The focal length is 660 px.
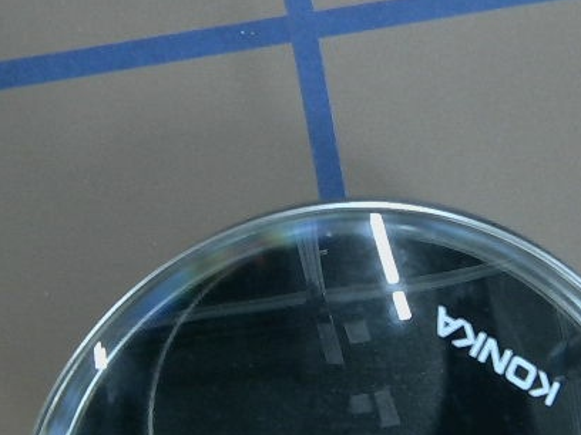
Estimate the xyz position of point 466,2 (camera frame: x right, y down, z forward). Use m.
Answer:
(0.067, -0.082, 0.252)

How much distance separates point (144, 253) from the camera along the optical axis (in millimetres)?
253

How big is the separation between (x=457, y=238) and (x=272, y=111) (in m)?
0.095

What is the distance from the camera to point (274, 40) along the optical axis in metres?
0.252

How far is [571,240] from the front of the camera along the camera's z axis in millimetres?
253

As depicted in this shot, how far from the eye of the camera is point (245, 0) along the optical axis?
0.252 meters

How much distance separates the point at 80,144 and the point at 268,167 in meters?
0.069

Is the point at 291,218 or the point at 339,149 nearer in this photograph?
the point at 291,218

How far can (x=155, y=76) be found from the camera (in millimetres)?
252

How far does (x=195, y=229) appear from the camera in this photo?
253mm

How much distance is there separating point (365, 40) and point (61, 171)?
12.3cm

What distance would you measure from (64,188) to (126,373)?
75 mm

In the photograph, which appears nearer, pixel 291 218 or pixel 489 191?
pixel 291 218

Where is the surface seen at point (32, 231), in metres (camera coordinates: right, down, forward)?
(-0.095, 0.005, 0.253)

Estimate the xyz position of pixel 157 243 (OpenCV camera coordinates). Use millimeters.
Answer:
(-50, 10, 253)

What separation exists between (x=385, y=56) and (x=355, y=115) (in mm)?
25

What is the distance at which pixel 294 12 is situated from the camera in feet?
0.827

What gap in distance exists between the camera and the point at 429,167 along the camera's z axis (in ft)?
0.829

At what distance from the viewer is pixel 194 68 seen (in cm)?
25.2

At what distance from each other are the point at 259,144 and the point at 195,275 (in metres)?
0.075

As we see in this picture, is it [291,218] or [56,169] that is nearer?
[291,218]
